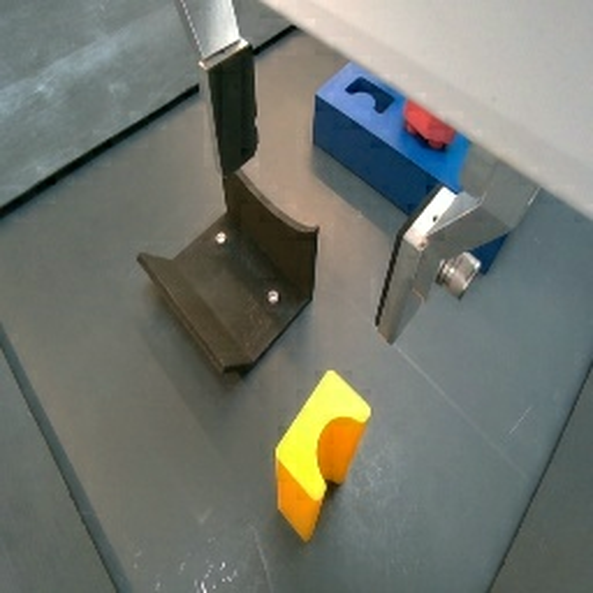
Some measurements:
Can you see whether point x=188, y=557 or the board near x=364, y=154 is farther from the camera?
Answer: board near x=364, y=154
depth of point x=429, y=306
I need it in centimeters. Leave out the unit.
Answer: 34.2
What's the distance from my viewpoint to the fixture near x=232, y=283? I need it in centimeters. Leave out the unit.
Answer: 34.4
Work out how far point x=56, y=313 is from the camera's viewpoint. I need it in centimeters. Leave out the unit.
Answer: 33.5
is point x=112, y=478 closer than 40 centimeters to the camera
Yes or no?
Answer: Yes.
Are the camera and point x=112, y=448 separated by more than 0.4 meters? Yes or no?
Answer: No.
